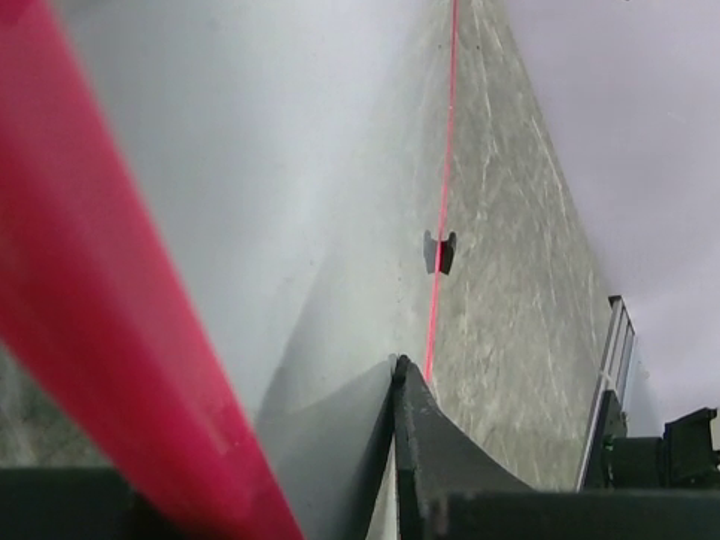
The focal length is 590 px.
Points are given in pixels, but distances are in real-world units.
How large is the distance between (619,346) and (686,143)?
279 mm

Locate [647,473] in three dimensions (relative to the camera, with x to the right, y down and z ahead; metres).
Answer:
(0.303, 0.214, 0.584)

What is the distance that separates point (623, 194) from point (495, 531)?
32.21 inches

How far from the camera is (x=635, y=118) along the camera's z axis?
2.325 feet

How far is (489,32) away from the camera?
620 millimetres

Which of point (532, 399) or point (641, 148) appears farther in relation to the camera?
point (641, 148)

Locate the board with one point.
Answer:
[295,146]

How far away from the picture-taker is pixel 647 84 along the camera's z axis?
0.684 metres

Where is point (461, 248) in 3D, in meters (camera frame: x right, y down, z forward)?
(0.083, -0.017, 0.473)

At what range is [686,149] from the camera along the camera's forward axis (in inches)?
27.58

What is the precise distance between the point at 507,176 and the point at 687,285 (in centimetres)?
39.1

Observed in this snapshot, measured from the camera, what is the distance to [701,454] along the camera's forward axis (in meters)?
0.541

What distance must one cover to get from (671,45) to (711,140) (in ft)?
0.411

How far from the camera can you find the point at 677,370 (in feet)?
2.839

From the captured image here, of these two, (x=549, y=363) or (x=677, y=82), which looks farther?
(x=677, y=82)

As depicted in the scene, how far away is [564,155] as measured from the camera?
0.772 meters

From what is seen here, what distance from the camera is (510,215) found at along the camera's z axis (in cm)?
57.0

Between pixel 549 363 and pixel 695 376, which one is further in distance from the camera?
pixel 695 376
